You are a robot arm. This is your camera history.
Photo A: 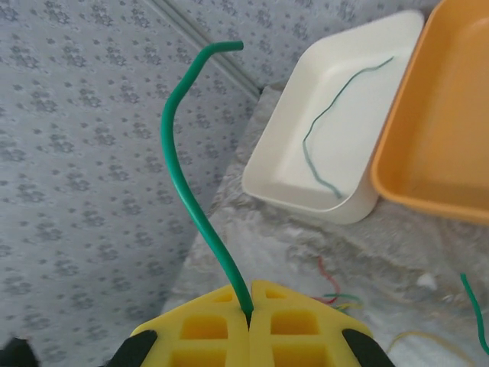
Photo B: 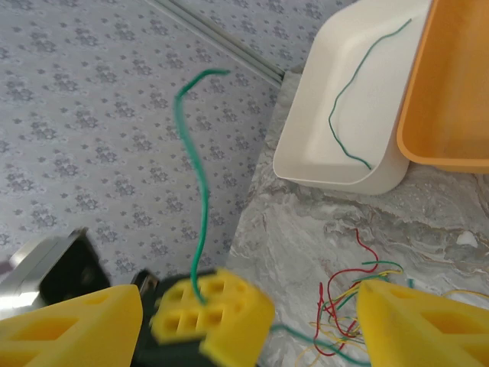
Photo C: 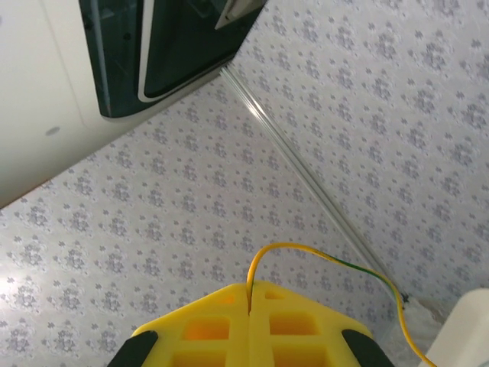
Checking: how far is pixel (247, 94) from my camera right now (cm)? 92.3 cm
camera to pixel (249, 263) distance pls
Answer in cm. 83.9 cm
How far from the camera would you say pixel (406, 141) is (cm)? 65.2 cm
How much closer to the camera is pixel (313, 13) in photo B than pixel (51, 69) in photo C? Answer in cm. 144.7 cm
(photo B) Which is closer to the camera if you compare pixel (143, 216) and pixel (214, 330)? pixel (214, 330)
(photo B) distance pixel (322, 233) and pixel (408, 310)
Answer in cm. 48.0 cm
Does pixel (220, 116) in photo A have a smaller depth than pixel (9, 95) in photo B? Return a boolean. false
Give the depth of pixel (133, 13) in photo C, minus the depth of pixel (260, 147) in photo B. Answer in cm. 167.3 cm
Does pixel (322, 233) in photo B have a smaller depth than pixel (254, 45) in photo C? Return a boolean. true
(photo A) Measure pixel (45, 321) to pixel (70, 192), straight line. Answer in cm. 27.2 cm
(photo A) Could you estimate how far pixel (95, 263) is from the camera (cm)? 67.0 cm
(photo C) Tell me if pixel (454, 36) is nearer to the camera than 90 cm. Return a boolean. true
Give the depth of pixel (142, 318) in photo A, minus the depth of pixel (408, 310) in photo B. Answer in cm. 67.4 cm
